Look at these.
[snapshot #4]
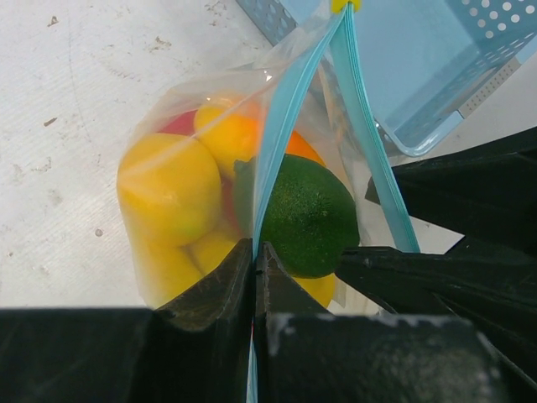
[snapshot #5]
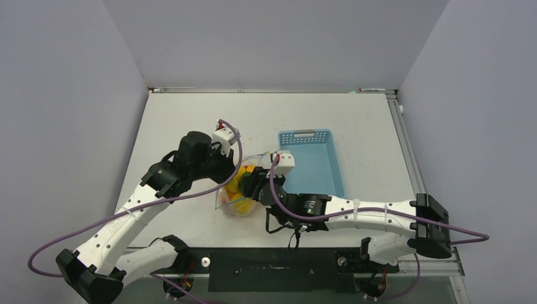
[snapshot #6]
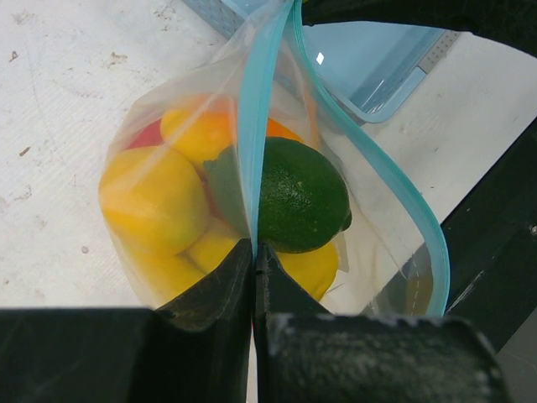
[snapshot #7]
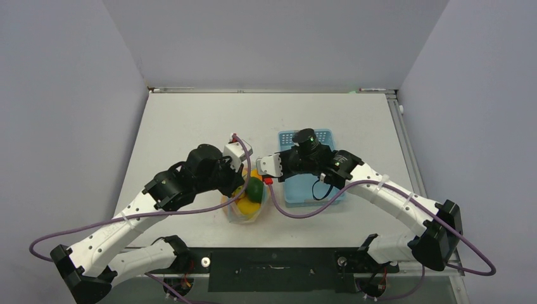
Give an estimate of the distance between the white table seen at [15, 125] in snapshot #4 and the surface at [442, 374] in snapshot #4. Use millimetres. About 389mm apart.
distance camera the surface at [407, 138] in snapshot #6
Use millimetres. That's 377mm.
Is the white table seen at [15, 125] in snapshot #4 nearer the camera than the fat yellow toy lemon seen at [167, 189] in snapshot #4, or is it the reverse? The fat yellow toy lemon is closer to the camera.
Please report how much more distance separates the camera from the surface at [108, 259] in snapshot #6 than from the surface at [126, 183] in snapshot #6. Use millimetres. Looks like 117mm.
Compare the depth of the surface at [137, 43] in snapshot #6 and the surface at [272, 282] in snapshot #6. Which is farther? The more distant is the surface at [137, 43] in snapshot #6.
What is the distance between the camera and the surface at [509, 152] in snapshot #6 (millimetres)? 386mm or so.
